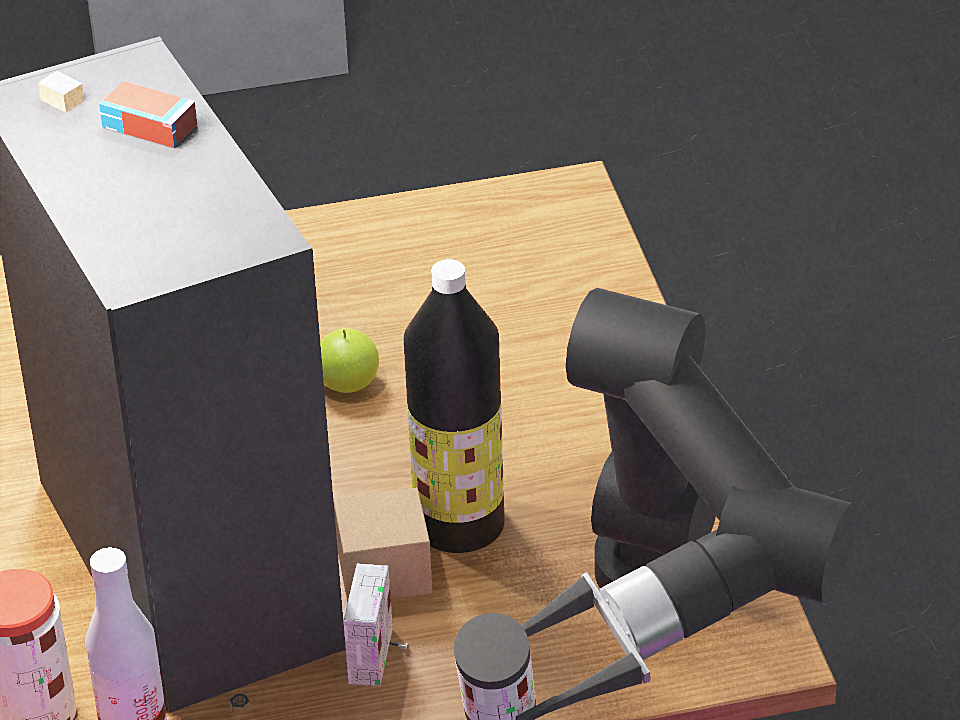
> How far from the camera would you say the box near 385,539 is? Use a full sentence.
The box near 385,539 has a depth from the camera of 2.64 meters.
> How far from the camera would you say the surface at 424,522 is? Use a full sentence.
The surface at 424,522 has a depth from the camera of 2.65 meters.
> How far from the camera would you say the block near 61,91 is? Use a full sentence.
The block near 61,91 has a depth from the camera of 2.47 meters.
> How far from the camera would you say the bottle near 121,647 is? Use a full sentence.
The bottle near 121,647 has a depth from the camera of 2.42 meters.
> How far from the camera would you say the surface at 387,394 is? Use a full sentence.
The surface at 387,394 has a depth from the camera of 2.90 meters.
